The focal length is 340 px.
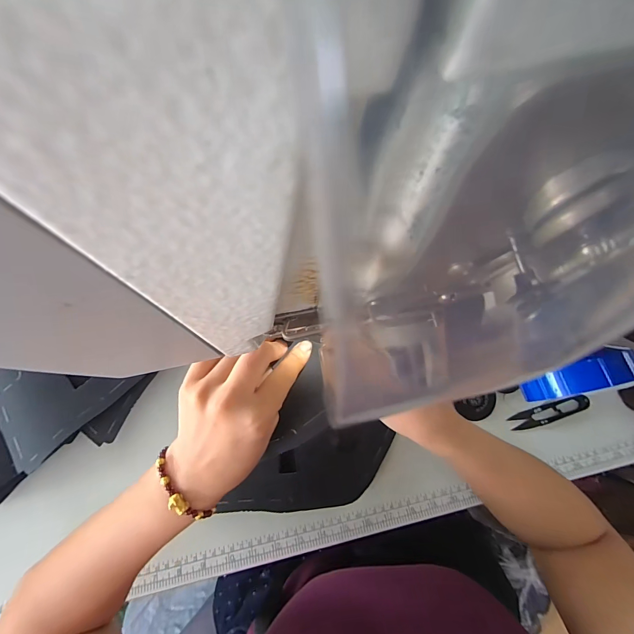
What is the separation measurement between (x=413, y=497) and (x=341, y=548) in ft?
0.449

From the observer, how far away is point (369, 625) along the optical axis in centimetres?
24.0

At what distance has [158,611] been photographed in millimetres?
867

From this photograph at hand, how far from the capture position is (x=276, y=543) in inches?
14.56

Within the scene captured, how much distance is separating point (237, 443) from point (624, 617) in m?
0.282

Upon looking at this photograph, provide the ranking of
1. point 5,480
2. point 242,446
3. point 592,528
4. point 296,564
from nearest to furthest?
point 242,446
point 592,528
point 5,480
point 296,564

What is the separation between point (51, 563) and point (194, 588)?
832 mm

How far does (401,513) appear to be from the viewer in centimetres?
38.1

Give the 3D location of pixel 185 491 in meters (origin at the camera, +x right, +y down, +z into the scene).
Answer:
(-0.084, 0.112, 0.217)

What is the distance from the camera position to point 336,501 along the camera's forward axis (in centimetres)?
37.6

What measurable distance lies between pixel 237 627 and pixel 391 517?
0.257 meters

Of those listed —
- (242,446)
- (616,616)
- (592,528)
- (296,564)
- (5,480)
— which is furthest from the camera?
(296,564)

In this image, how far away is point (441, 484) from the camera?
0.390 meters

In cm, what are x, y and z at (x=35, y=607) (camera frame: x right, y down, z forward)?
(-19.1, 19.7, 22.9)

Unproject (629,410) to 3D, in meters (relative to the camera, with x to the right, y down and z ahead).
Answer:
(0.389, 0.117, 0.420)

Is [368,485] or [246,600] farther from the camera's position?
[246,600]

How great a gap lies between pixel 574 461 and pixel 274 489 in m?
0.353

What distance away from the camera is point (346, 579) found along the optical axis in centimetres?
27.7

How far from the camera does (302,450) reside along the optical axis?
0.377 meters

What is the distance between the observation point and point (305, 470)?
37.5 cm

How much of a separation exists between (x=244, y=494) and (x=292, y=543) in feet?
0.254

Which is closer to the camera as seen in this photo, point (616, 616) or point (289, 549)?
point (616, 616)

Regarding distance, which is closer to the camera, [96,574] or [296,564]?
[96,574]
